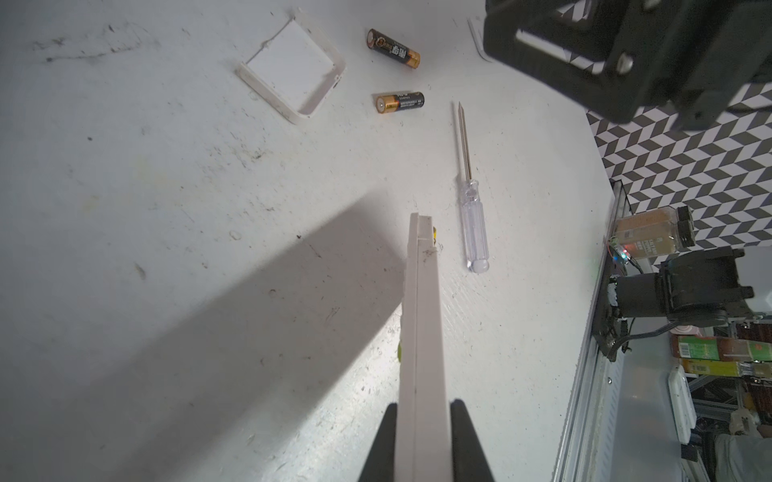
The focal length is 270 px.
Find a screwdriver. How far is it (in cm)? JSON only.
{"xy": [475, 239], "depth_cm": 23.1}
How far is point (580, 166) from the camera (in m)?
0.446
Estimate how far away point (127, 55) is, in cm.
11.1
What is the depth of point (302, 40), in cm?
16.1
